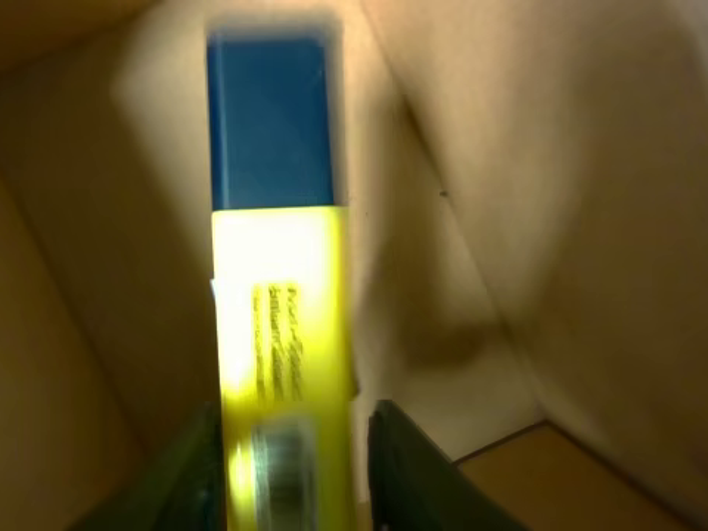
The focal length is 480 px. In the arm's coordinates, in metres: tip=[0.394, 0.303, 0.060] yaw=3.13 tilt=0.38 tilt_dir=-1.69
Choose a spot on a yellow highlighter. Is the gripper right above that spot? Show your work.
Yellow highlighter: pixel (286, 382)
Spot straight below the gripper: (292, 439)
Offset right in the picture: about -0.002 m
Offset up in the picture: about 0.017 m
Picture right, in the arm's axes = (cos(yaw), sin(yaw)) = (cos(3.13), sin(3.13)) = (-1.000, 0.012)
Picture up, in the arm's axes = (-sin(yaw), cos(yaw)) = (-0.012, -1.000)
Move = offset right * picture right + offset up * picture up = -0.002 * (-1.000, 0.012) + 0.017 * (-0.012, -1.000) = (0.002, -0.017) m
Target = tip + move = (0.394, 0.303) + (0.002, -0.017) = (0.396, 0.286) m
Length of the move = sqrt(0.002^2 + (-0.017)^2) = 0.017 m
Lined up (within 0.02 m)? 0.017 < 0.02, so yes
